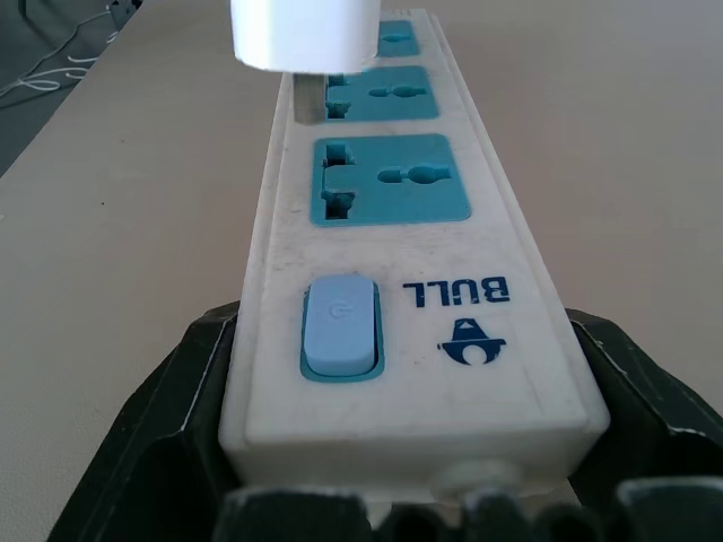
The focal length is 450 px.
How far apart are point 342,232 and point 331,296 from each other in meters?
0.02

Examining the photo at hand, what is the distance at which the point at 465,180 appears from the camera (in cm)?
9.6

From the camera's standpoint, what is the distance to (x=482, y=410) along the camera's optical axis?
62 millimetres

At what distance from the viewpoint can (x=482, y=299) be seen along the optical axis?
0.07 m

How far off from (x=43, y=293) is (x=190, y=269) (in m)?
0.04

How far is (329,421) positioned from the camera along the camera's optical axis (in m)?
0.06

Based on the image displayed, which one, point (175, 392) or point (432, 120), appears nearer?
point (175, 392)

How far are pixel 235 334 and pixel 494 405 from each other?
41 millimetres

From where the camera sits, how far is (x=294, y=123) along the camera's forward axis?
0.371 feet

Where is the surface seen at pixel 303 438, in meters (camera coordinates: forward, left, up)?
(0.060, 0.007, -0.023)

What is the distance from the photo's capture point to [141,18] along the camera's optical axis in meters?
0.26

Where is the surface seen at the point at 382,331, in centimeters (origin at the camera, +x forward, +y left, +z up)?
(7.1, -0.4, -1.0)

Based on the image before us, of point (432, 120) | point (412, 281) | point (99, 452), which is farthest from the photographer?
point (432, 120)

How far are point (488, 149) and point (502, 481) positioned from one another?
72 millimetres

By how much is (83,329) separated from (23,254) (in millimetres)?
41

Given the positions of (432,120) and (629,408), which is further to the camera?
(432,120)

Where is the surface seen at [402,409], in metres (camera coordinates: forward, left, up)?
(0.062, -0.007, -0.019)

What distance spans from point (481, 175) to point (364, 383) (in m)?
0.06

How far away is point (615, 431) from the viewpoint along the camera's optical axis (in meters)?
0.06

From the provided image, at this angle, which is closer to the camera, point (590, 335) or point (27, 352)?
point (590, 335)

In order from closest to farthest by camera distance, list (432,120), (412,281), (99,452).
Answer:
(99,452) → (412,281) → (432,120)

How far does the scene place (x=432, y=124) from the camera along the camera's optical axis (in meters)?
0.11

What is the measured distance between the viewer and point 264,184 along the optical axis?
9.7 cm
